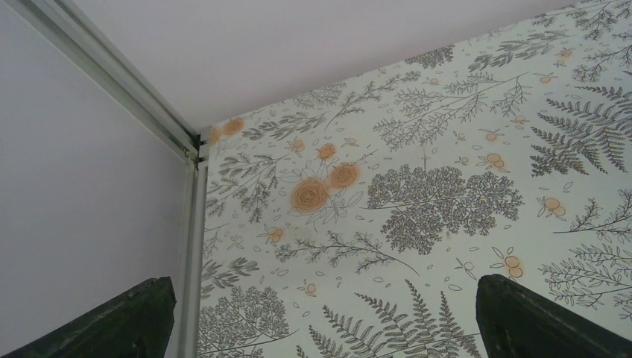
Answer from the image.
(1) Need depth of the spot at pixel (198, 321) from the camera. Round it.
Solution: Approx. 30 centimeters
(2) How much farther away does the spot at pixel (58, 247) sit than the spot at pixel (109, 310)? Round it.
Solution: Approx. 19 centimeters
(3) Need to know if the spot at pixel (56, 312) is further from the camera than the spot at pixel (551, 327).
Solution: Yes
